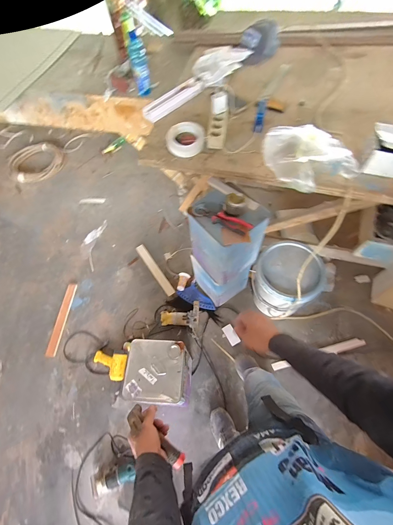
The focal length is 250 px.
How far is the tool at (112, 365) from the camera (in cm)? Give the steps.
Opposite edges: (93, 360), (127, 360)
Actual size across the view: about 18.2 cm
Apparent size = 127 - 93 = 34 px
Depth = focal length * actual size / apparent size = 250 * 18.2 / 34 = 133.8 cm
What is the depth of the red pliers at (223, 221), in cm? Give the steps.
Opposite edges: (191, 208), (249, 231)
Actual size across the view: about 22.7 cm
Apparent size = sqrt((249 - 191)^2 + (231 - 208)^2) = 62 px
Depth = focal length * actual size / apparent size = 250 * 22.7 / 62 = 91.5 cm
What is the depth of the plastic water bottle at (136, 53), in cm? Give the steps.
Opposite edges: (126, 11), (146, 96)
Actual size across the view: about 35.7 cm
Apparent size = sqrt((146 - 126)^2 + (96 - 11)^2) = 87 px
Depth = focal length * actual size / apparent size = 250 * 35.7 / 87 = 102.6 cm
